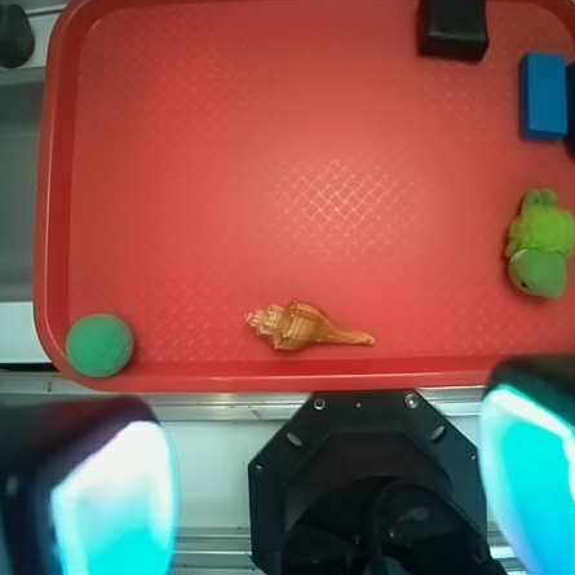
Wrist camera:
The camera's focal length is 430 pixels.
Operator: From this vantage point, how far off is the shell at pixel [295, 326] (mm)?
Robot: The camera is 263 mm from the shell at pixel [295, 326].
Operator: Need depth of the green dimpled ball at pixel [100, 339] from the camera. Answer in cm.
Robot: I'd say 25.6 cm.
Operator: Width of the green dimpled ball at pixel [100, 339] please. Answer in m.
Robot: About 0.038 m, judging by the image.
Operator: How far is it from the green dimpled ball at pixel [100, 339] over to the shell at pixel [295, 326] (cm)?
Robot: My estimate is 12.0 cm.
